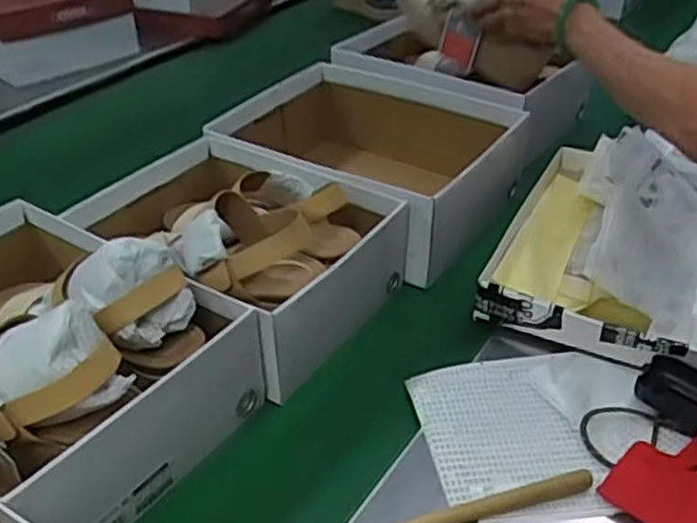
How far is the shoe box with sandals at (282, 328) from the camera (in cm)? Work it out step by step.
Opposite edges: (158, 160), (354, 335)
Real span ≈ 27.3 cm
Span in pixels = √((354 − 158)² + (335 − 160)²) = 263 px
Focal length ≈ 720 px
Distance from the camera = focal length × real span ÷ span in pixels = 720 × 27.3 ÷ 263 = 74.7 cm
